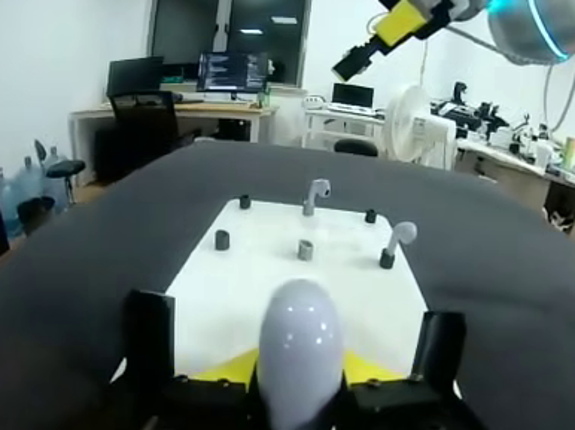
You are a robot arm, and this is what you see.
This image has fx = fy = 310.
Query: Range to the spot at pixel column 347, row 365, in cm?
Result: 9.6 centimeters.
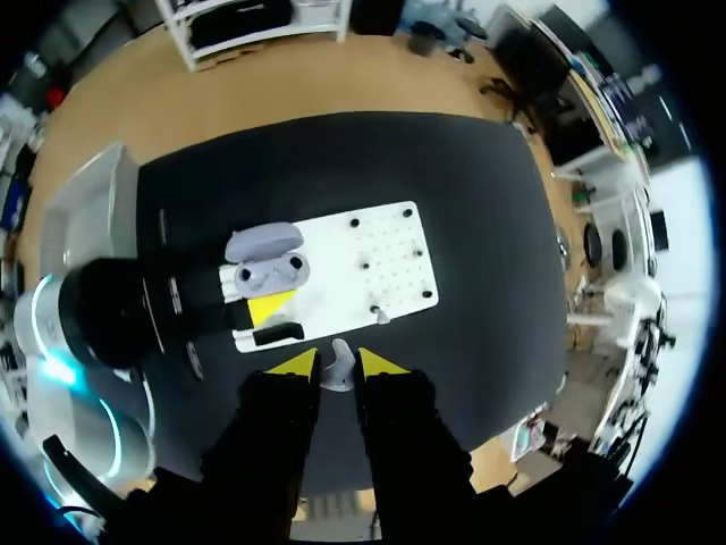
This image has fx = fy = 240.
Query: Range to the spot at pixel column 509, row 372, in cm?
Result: 35.2 centimeters.
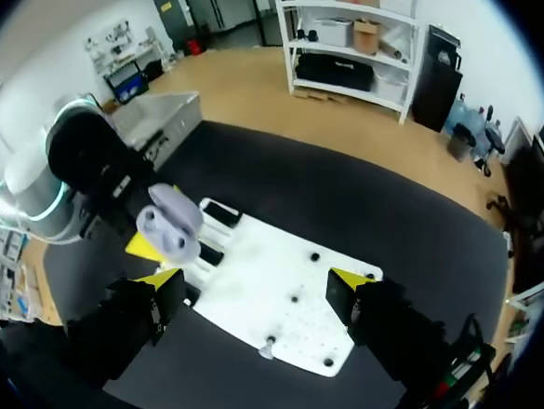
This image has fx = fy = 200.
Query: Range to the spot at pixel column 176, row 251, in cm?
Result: 11.8 centimeters.
